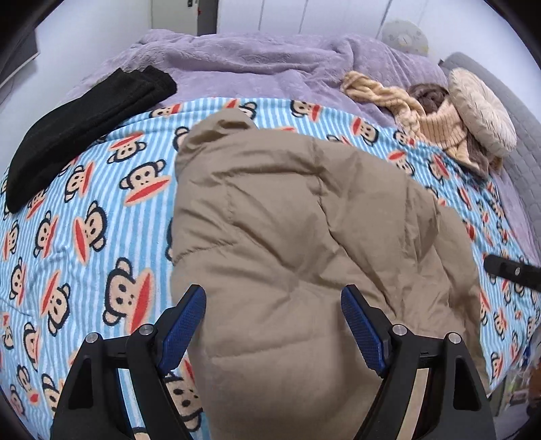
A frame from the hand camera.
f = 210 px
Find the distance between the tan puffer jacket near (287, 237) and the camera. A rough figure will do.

About 13 cm.

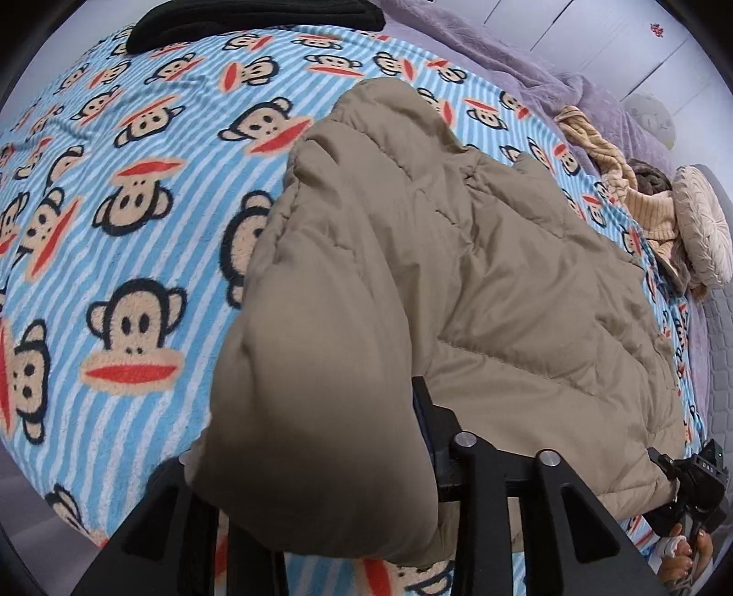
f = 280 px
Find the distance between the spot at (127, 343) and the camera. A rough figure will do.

About 12 cm.

